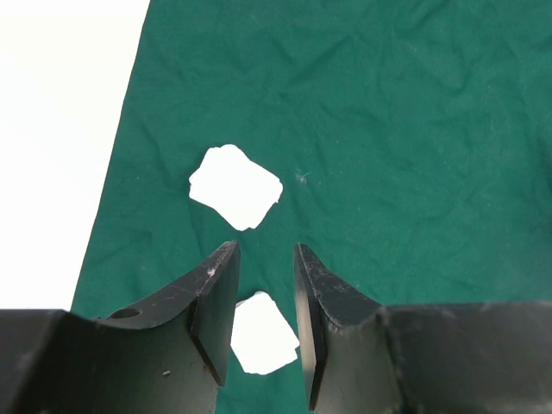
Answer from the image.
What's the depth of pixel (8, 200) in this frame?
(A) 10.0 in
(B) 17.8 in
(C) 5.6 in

(A)

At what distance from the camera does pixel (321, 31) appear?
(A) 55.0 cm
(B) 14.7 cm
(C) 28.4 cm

(C)

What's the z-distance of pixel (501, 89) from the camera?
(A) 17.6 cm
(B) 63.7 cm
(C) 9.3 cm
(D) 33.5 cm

(D)

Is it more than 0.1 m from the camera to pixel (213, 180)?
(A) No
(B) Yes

(B)

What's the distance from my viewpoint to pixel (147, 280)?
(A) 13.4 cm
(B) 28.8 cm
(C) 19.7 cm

(B)

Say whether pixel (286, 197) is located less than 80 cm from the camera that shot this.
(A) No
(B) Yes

(B)

